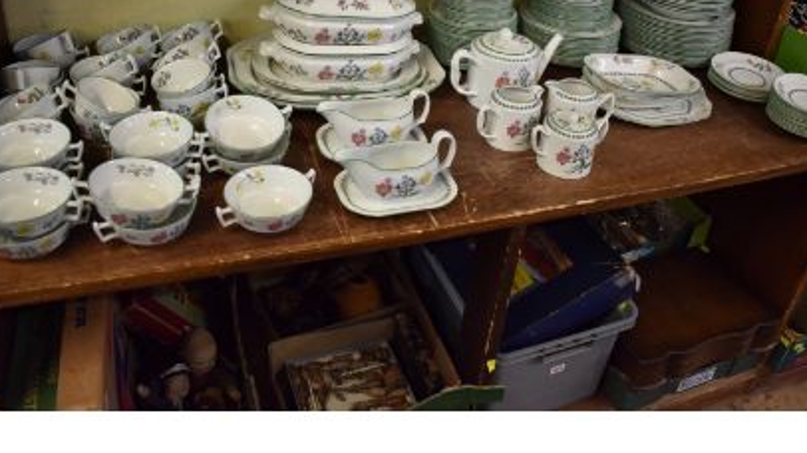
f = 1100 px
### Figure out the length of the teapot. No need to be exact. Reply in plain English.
Probably 0.2 meters.

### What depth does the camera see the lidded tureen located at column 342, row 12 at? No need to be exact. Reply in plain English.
The camera is 1.8 meters from the lidded tureen located at column 342, row 12.

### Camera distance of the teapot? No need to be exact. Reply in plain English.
I'd estimate 1.9 meters.

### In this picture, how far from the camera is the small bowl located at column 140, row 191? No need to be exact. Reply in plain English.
About 1.6 meters.

